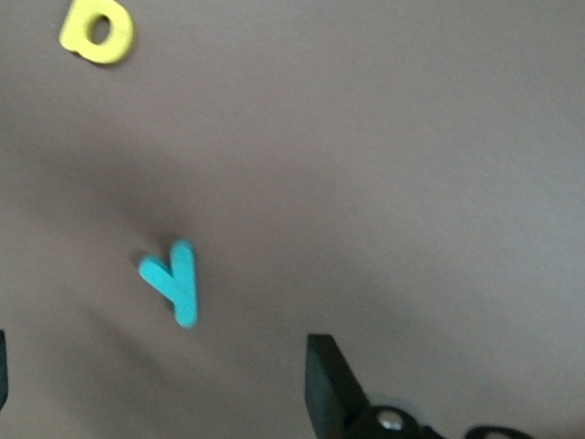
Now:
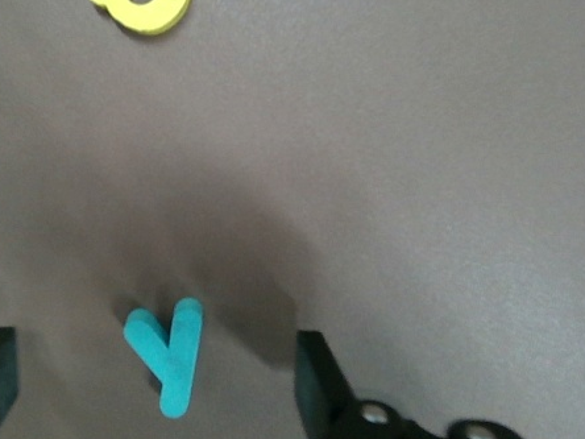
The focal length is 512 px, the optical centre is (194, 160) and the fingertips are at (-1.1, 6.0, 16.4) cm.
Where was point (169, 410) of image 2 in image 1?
[183, 321]
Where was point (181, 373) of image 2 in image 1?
[186, 294]
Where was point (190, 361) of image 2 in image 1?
[190, 285]
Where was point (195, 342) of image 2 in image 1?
[191, 271]
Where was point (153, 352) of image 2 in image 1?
[163, 282]
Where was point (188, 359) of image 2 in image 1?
[188, 283]
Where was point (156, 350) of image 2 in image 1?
[165, 280]
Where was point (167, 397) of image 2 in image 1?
[180, 313]
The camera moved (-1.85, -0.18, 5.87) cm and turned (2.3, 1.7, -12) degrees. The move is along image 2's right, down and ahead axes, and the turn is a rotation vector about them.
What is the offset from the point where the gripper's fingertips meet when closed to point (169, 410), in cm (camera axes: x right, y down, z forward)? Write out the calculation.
Same point in image 1: (183, 321)
Lens distortion: small
Without the rotation = (183, 321) rotated by (-2.3, -1.7, 12) degrees = (132, 337)
Parallax in y = 337 - 410 = -73 px
Pixels from centre = 337 - 160 = 177 px
Depth = (focal length * move down - pixels from centre * move ahead) / parallax = (512 * (-0.18) - 177 * 5.87) / (-73) = (-92.16 - 1038.99) / (-73) = -1131.15 / (-73) = 15.5 cm
Right of the camera = (x - centre x) * depth / focal length = (169 - 194) * 15.5 / 512 = -0.8 cm
Down from the camera = (y - centre y) * depth / focal length = (410 - 160) * 15.5 / 512 = 7.6 cm
From the fingertips = (right, down, depth) - fingertips = (-0.8, 7.6, 15.5) - (-1.1, 6.0, 16.4) = (0.3, 1.6, -0.9) cm
If I closed now, would that point be between the fingertips? maybe
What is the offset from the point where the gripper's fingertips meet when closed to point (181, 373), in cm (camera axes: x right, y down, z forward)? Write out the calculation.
Same point in image 1: (186, 294)
Lens distortion: small
Without the rotation = (186, 294) rotated by (-2.3, -1.7, 12) degrees = (141, 310)
Parallax in y = 310 - 373 = -63 px
Pixels from centre = 310 - 160 = 150 px
Depth = (focal length * move down - pixels from centre * move ahead) / parallax = (512 * (-0.18) - 150 * 5.87) / (-63) = (-92.16 - 880.5) / (-63) = -972.66 / (-63) = 15.4 cm
Right of the camera = (x - centre x) * depth / focal length = (181 - 194) * 15.4 / 512 = -0.4 cm
Down from the camera = (y - centre y) * depth / focal length = (373 - 160) * 15.4 / 512 = 6.4 cm
From the fingertips = (right, down, depth) - fingertips = (-0.4, 6.4, 15.4) - (-1.1, 6.0, 16.4) = (0.7, 0.4, -1.0) cm
If I closed now, would that point be between the fingertips? yes
